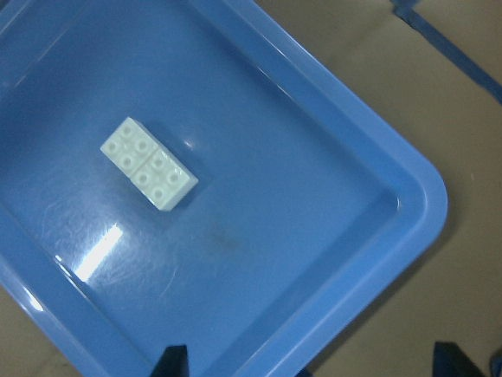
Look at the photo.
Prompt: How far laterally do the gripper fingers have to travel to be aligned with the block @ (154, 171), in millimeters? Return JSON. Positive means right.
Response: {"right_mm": -99}

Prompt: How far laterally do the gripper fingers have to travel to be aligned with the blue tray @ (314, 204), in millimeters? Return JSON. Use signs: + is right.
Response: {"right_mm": 13}

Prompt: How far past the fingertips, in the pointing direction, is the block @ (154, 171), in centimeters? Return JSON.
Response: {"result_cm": 12.7}

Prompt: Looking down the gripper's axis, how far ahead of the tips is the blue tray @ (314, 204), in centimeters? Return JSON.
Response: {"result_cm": 13.2}

